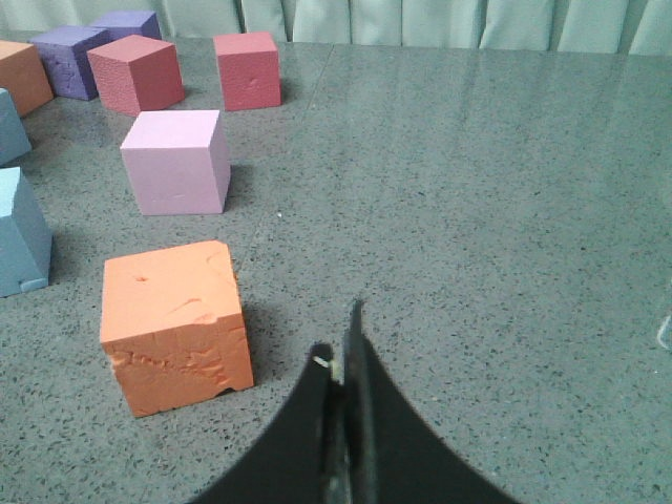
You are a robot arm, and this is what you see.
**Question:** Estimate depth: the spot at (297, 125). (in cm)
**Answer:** It's 52.5 centimeters away.

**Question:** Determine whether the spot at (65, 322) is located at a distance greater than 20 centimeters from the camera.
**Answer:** Yes.

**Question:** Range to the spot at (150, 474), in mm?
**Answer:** 245 millimeters, roughly.

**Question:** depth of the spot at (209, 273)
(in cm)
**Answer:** Maybe 26.5 centimeters.

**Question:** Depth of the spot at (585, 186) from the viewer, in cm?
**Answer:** Close to 43.4 centimeters.

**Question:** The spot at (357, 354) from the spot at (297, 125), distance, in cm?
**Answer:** 44.5 centimeters

